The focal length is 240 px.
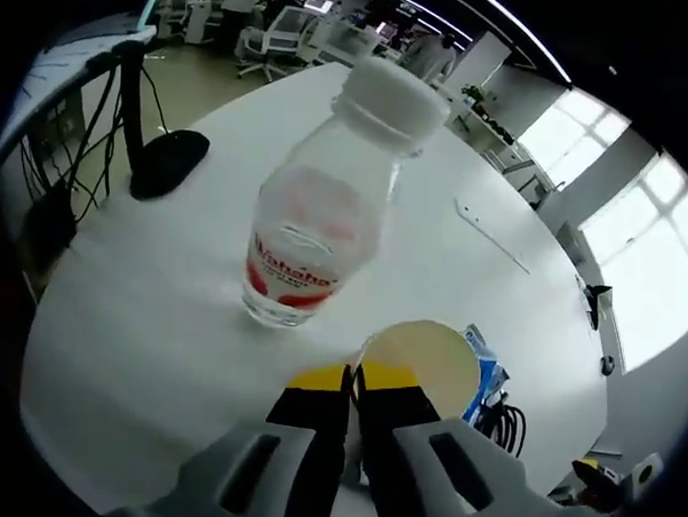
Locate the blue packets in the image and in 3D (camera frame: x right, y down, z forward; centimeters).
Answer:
[485,367], at (13.9, 10.9, 19.2)

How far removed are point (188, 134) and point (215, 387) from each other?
0.250 m

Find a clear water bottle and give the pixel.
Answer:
[309,230]

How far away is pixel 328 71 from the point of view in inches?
22.71

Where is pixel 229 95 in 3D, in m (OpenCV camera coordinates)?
(-0.997, -1.378, 1.541)

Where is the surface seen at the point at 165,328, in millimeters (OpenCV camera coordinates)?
(-135, 52, 139)

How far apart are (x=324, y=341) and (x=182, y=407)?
0.129 m

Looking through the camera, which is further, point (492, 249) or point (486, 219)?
point (486, 219)

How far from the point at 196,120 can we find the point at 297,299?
1.818 m

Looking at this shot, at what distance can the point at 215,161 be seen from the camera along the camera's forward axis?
23.3cm

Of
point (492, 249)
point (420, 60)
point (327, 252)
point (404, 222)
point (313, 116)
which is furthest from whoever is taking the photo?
point (420, 60)

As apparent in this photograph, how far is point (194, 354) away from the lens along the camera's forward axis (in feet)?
0.465

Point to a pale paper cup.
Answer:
[425,360]

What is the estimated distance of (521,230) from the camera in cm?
60.7

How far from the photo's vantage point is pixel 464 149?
2.393 ft

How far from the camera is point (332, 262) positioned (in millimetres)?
89

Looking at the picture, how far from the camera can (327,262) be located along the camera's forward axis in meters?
0.089

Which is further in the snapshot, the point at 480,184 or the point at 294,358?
the point at 480,184

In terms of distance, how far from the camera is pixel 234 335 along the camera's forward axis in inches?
6.40

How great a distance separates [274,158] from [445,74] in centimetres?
274.8
